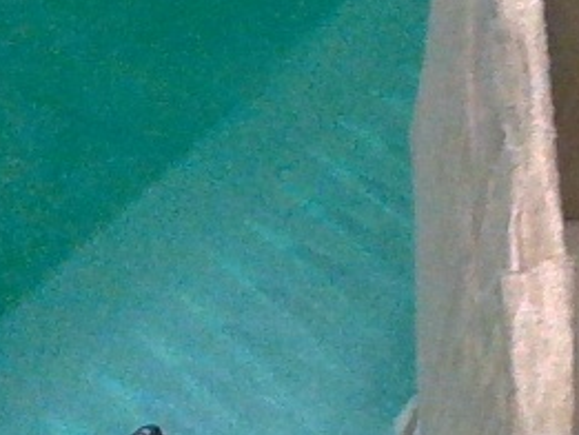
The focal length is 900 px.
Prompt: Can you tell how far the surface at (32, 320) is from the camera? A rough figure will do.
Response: ~339 mm

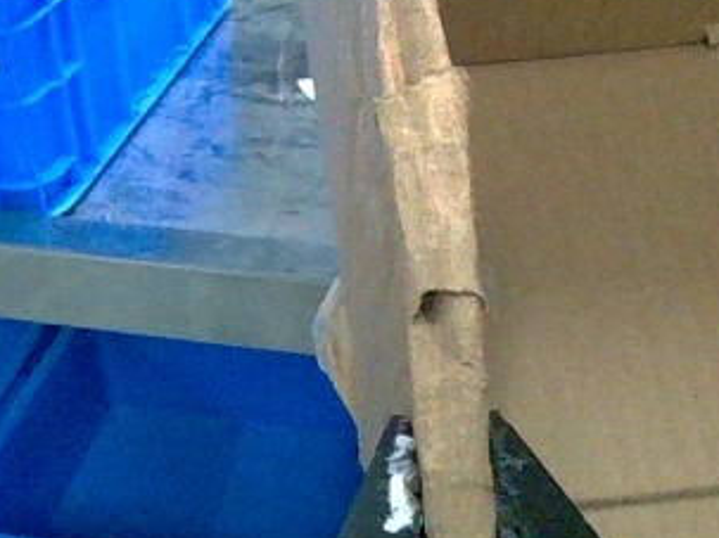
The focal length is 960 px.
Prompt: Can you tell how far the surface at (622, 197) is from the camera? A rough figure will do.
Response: ~313 mm

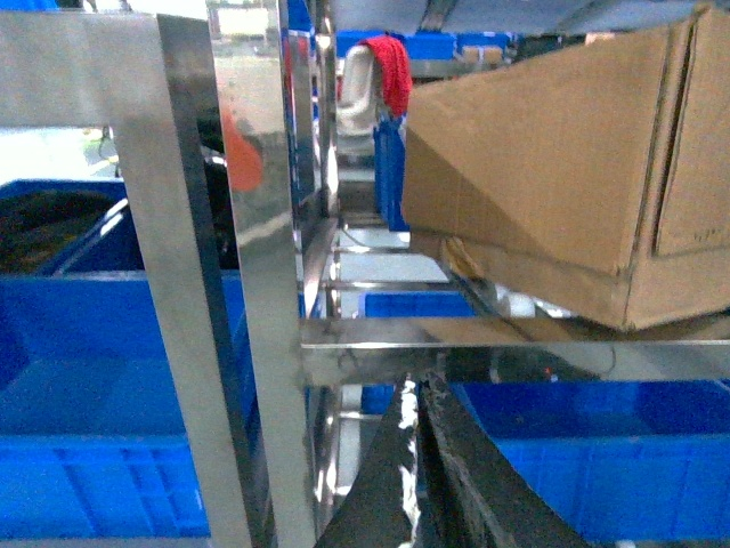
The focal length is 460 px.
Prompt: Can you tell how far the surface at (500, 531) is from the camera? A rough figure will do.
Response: ~61 mm

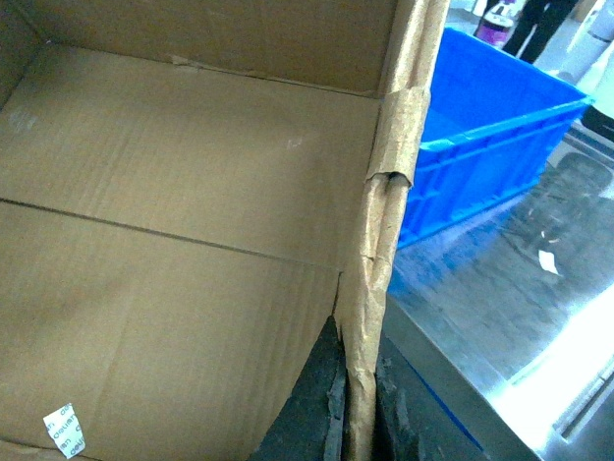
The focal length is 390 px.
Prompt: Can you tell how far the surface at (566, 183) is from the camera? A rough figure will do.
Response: ~770 mm

